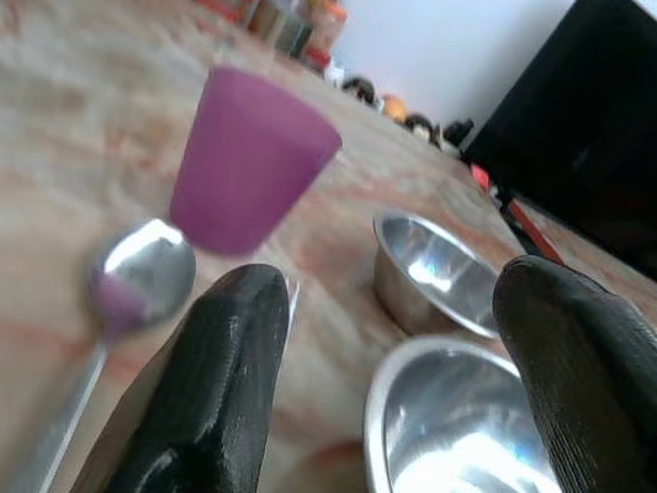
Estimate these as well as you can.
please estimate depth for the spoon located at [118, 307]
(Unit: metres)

Approximately 0.189 m.

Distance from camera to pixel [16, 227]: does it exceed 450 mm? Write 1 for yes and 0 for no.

0

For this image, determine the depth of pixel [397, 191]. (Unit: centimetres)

Approximately 53.7 cm.

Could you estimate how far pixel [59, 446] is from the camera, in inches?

Approximately 5.9 in.

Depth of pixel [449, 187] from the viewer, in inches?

Approximately 27.5 in.

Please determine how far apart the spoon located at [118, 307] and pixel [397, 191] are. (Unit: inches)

Approximately 15.3 in.

